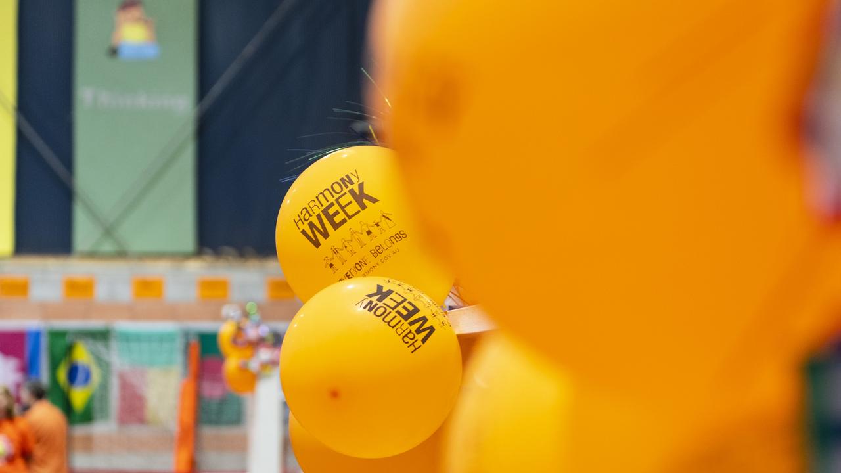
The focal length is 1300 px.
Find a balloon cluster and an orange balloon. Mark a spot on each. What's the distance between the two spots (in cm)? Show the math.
Balloon cluster: at (364, 320), depth ~ 179.0 cm
Orange balloon: at (371, 367), depth ~ 176.9 cm
Gap in the image plane ~ 6.4 cm
Depth gap = 179.0 - 176.9 = 2.1 cm
Straight-line distance = sqrt(gap in the image plane**2 + depth gap**2) = sqrt(6.4**2 + 2.1**2) = 6.7 cm
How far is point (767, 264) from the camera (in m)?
1.411
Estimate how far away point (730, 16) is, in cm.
140.5
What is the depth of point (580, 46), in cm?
141.6
